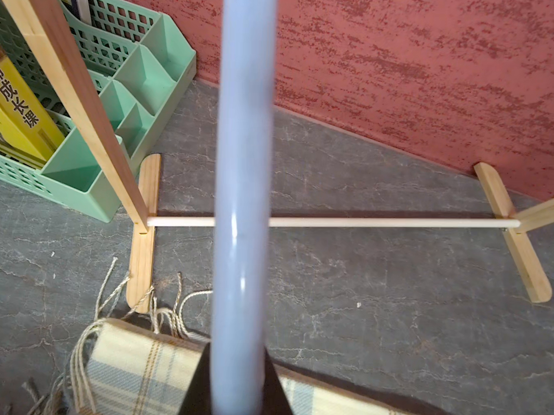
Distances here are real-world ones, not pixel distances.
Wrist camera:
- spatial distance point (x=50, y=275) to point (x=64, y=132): 7.3 inches
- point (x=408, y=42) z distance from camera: 16.5 inches
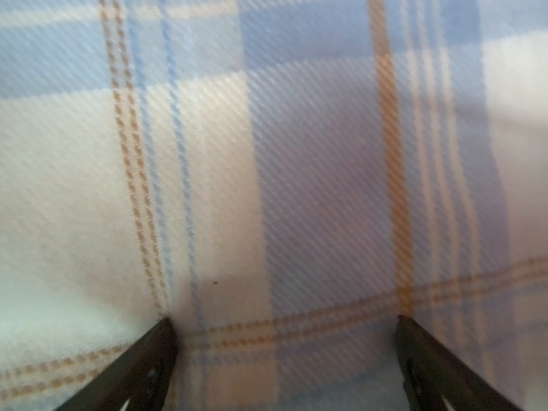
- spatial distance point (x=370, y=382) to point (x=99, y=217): 4.7 inches
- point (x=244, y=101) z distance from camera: 3.4 inches
